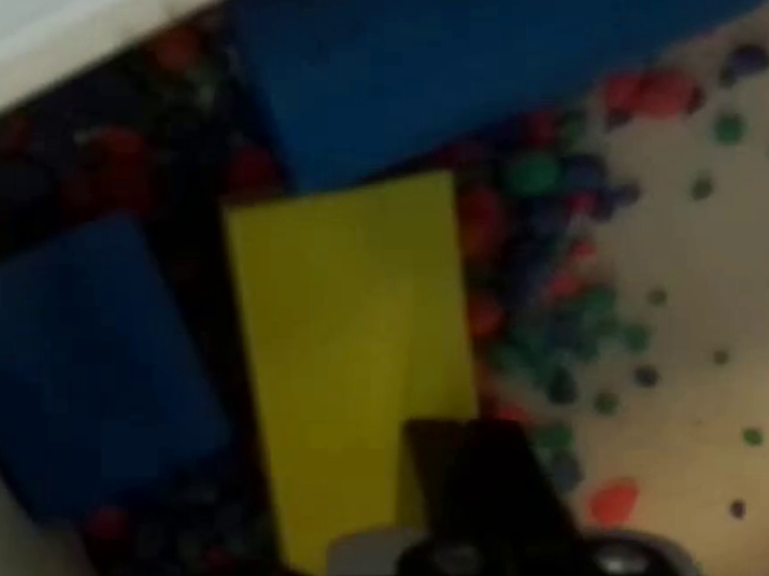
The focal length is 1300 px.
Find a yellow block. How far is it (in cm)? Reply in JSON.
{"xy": [344, 259], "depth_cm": 16.4}
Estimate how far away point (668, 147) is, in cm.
17.9
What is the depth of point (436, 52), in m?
0.145
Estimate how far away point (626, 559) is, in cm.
12.6
